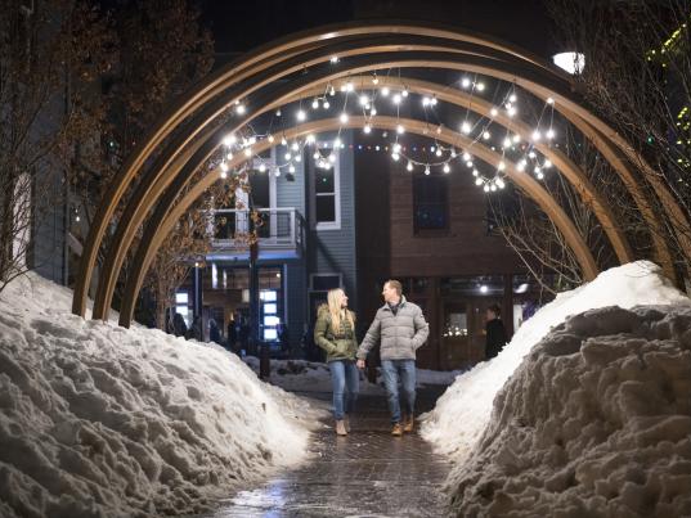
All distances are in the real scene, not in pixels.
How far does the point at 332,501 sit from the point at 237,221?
73.4 feet

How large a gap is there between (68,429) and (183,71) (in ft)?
45.0

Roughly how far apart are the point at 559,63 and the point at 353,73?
10.5 ft

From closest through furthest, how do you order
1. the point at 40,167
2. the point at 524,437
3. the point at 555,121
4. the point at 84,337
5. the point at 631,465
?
the point at 631,465
the point at 524,437
the point at 84,337
the point at 40,167
the point at 555,121

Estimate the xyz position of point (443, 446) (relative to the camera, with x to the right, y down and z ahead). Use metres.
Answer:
(1.21, 2.33, 10.57)

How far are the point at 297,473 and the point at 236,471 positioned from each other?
856mm

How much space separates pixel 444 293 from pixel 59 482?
24388 millimetres

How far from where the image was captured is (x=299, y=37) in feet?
36.4

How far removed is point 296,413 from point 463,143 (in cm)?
527

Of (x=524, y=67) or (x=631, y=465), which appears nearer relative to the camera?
(x=631, y=465)

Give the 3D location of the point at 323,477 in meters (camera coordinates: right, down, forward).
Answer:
(-0.22, 2.19, 8.52)

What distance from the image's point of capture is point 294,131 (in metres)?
13.9

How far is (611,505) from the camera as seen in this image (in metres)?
4.98

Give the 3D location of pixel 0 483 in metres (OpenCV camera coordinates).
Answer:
(-2.19, 1.43, 5.42)

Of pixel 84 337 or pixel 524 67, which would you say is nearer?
pixel 84 337

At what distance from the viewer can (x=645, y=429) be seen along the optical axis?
17.8ft

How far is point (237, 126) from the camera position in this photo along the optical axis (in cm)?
1178

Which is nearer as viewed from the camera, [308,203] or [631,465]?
[631,465]

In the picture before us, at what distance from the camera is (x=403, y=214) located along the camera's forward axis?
2987cm

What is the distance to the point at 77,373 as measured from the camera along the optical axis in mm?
7767

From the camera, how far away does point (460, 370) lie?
28.0 meters

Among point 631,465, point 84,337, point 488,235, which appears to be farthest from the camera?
point 488,235

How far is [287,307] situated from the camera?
30.1 meters
